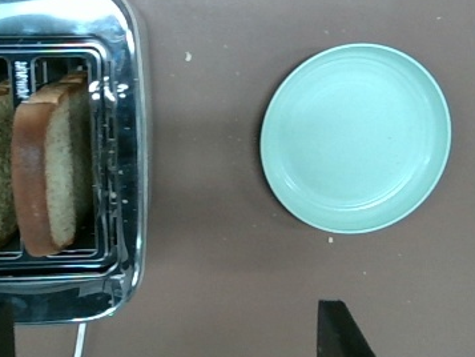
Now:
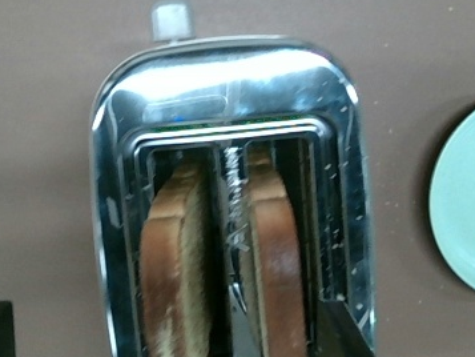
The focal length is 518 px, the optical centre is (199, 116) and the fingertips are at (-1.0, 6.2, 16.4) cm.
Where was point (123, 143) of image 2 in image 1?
out of view
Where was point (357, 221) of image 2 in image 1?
[125, 131]
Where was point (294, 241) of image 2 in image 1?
[49, 137]
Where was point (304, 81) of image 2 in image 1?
[83, 11]
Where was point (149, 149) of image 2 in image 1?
out of view
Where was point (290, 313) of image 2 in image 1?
[31, 189]
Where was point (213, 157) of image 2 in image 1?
[8, 68]
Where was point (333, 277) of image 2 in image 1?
[105, 175]
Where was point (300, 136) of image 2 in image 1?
[80, 56]
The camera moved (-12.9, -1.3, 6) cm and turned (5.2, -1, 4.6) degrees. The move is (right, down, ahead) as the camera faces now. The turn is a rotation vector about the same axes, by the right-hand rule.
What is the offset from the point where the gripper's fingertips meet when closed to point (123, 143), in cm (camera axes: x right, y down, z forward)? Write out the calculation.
In image 1: out of view, so can't triangulate
Depth by eye ≈ 27.3 cm
Right of the camera = (x − centre x) × depth ÷ focal length = (123 − 199) × 27.3 ÷ 518 = -4.0 cm
Down from the camera = (y − centre y) × depth ÷ focal length = (143 − 116) × 27.3 ÷ 518 = 1.4 cm
Offset = (right, down, depth) − fingertips = (-4.0, 1.4, 27.3) − (-1.0, 6.2, 16.4) = (-3.0, -4.8, 10.9) cm
If I closed now, would that point be between the fingertips? no
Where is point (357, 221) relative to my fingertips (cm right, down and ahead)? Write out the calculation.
In image 1: (125, 131)
Lens distortion: small
With the camera's turn undone = (125, 131) rotated by (-5.2, 1, -4.6) degrees = (137, 184)
Parallax in x = 137 − 357 = -220 px
Pixels from centre = 137 − 199 = -62 px
Depth = (focal length × move right − pixels from centre × move ahead) ÷ parallax = (518 × (-12.9) − (-62) × 6) ÷ (-220) = (-6682.2 − (-372)) ÷ (-220) = -6310.2 ÷ (-220) = 28.7 cm
Right of the camera = (x − centre x) × depth ÷ focal length = (357 − 199) × 28.7 ÷ 518 = 8.8 cm
Down from the camera = (y − centre y) × depth ÷ focal length = (221 − 116) × 28.7 ÷ 518 = 5.8 cm
Offset = (right, down, depth) − fingertips = (8.8, 5.8, 28.7) − (-1.0, 6.2, 16.4) = (9.8, -0.4, 12.3) cm
If I closed now, would that point be between the fingertips? no
